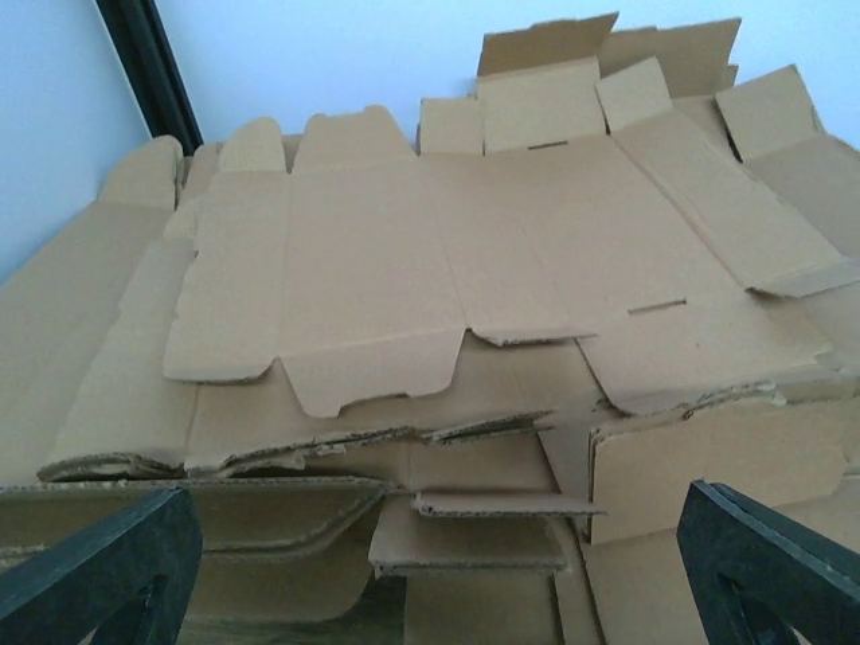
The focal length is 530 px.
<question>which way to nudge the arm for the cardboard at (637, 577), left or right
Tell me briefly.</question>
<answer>To bring the tool in line with the cardboard at (637, 577), nudge it right.</answer>
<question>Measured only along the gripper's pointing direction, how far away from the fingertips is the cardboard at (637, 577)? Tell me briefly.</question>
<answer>The approach-axis offset between the TCP and the cardboard at (637, 577) is 1.8 inches.</answer>
